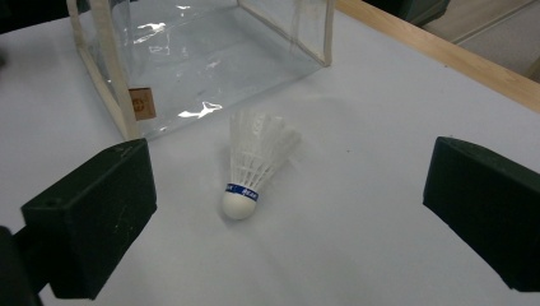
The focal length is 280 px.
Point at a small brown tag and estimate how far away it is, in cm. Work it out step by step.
Position in the image: (142, 93)
Edge pixels: (133, 105), (153, 101)
Span in the image = sqrt((153 - 133)^2 + (105 - 101)^2) = 20 px
Physical span ≈ 1.7 cm
Distance = focal length * physical span / span in the image = 280 * 1.7 / 20 = 23.8 cm
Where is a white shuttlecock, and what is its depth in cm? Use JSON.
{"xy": [257, 161], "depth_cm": 21.7}
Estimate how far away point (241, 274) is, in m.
0.192
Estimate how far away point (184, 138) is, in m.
0.268
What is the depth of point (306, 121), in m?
0.284
